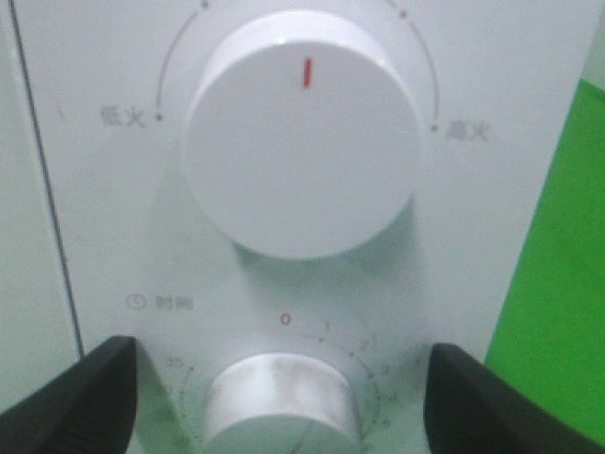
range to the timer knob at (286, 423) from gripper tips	1 centimetre
